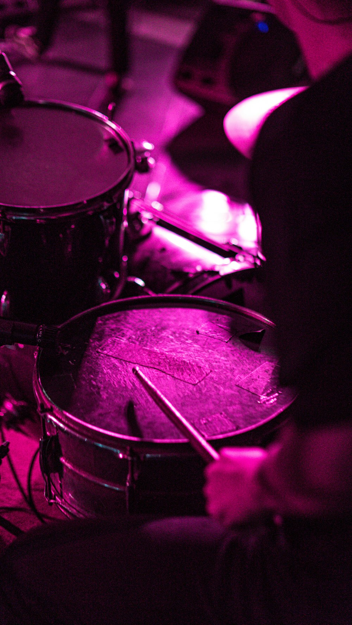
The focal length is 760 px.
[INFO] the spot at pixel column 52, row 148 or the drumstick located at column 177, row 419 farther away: the spot at pixel column 52, row 148
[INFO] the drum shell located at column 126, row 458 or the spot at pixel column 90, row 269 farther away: the spot at pixel column 90, row 269
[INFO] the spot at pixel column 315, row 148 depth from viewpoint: 86 centimetres
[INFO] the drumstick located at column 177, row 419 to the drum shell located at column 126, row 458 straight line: 8 centimetres
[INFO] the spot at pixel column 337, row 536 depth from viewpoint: 94 centimetres
